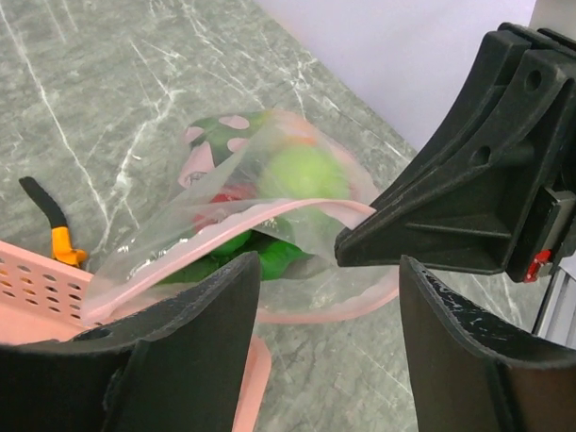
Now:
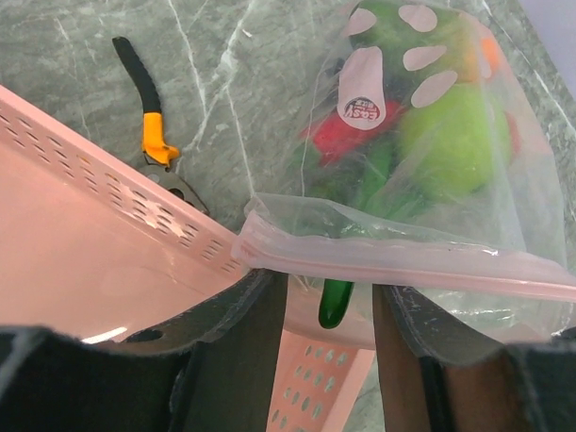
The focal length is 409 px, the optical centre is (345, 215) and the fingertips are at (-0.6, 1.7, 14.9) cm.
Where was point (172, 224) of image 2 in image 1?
[81, 301]
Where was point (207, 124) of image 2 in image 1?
[111, 229]
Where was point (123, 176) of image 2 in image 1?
[32, 263]
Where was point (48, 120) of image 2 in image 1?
out of view
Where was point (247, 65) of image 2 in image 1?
[140, 180]
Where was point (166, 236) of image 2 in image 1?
[81, 320]
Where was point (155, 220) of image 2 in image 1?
[68, 303]
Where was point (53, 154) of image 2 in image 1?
out of view
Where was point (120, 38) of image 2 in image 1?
[25, 177]
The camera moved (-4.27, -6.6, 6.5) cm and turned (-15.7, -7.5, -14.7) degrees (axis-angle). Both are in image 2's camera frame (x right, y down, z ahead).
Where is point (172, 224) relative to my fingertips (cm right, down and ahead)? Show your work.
Same point in image 1: (81, 301)
Lens distortion: small
Corrected for the turn = (81, 301) rotated by (15.7, 7.5, 14.7) degrees = (152, 128)
Shift in y = 128 − 224 = -96 px
Pixels from centre = 128 − 215 = -87 px
Depth = (focal length × move down − pixels from centre × move ahead) / shift = (409 × (-6.6) − (-87) × 6.5) / (-96) = (-2699.4 − (-565.5)) / (-96) = -2133.9 / (-96) = 22.2 cm
Right of the camera = (x − centre x) × depth / focal length = (172 − 345) × 22.2 / 409 = -9.4 cm
Down from the camera = (y − centre y) × depth / focal length = (224 − 215) × 22.2 / 409 = 0.5 cm
From the fingertips = (right, down, depth) − fingertips = (-9.4, 0.5, 22.2) − (-0.6, 1.7, 14.9) = (-8.8, -1.2, 7.3) cm
Would the fingertips close on that exact spot? no
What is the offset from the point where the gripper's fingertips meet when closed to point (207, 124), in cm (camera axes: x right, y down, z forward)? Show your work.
Same point in image 1: (111, 229)
Lens distortion: small
Corrected for the turn = (111, 229) rotated by (15.7, 7.5, 14.7) degrees = (186, 66)
Shift in y = 66 − 124 = -58 px
Pixels from centre = 66 − 215 = -149 px
Depth = (focal length × move down − pixels from centre × move ahead) / shift = (409 × (-6.6) − (-149) × 6.5) / (-58) = (-2699.4 − (-968.5)) / (-58) = -1730.9 / (-58) = 29.8 cm
Right of the camera = (x − centre x) × depth / focal length = (207 − 345) × 29.8 / 409 = -10.1 cm
Down from the camera = (y − centre y) × depth / focal length = (124 − 215) × 29.8 / 409 = -6.6 cm
From the fingertips = (right, down, depth) − fingertips = (-10.1, -6.6, 29.8) − (-0.6, 1.7, 14.9) = (-9.5, -8.3, 14.9) cm
Would the fingertips close on that exact spot? no
